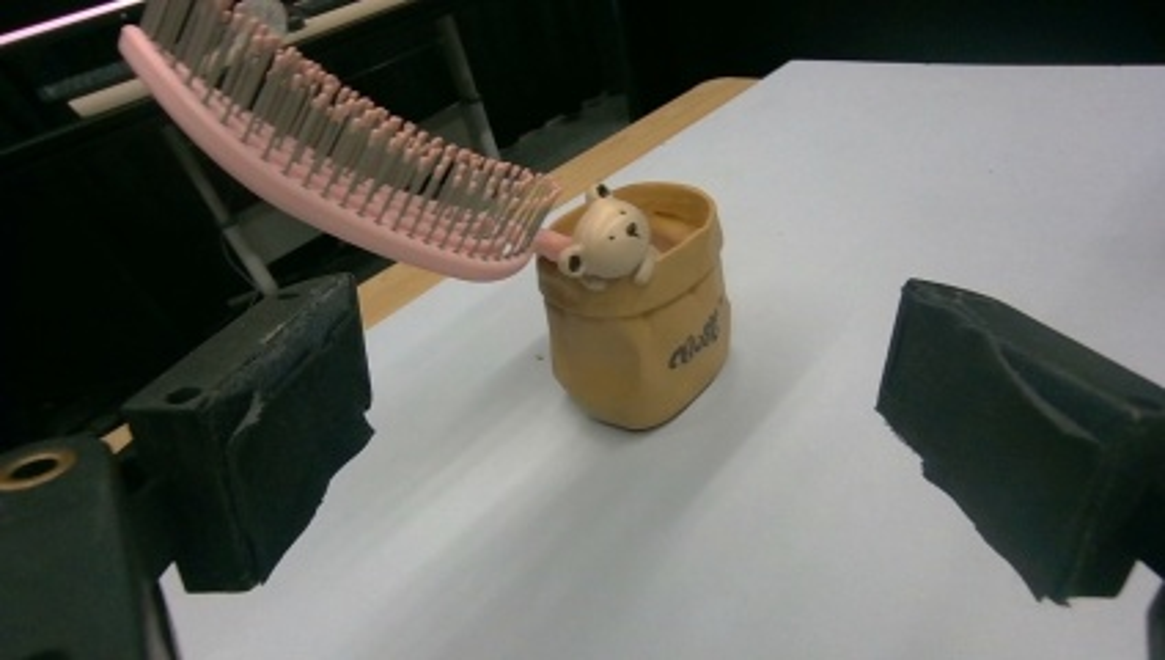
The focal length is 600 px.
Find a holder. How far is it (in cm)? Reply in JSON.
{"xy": [633, 314], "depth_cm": 22.1}
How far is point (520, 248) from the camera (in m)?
0.188
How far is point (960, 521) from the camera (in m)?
0.196
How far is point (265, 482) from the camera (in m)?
0.071
